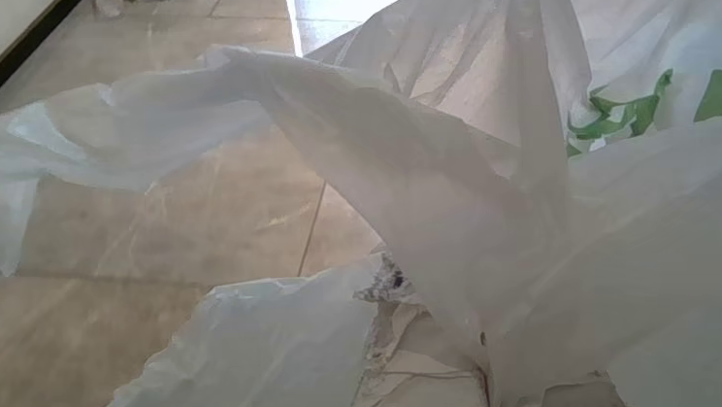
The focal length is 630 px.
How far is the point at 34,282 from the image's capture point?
1.019 m

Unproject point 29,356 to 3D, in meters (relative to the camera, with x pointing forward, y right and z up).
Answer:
(0.919, -0.471, -0.220)

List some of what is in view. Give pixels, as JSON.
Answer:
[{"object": "trash bag", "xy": [661, 296]}]

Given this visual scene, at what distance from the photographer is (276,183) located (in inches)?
45.25

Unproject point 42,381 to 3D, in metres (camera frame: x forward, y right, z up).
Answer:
(0.887, -0.439, -0.246)

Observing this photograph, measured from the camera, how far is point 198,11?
1.640 meters

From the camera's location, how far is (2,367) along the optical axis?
90.9 centimetres

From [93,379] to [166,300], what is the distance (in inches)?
5.92

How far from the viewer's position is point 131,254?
1047 mm

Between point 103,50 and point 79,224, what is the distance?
588mm

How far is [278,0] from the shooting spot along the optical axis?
1659mm

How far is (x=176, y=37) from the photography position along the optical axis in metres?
1.556

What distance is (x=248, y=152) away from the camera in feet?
3.977

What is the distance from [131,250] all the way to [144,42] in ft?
2.229

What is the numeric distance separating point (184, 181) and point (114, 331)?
1.079 ft
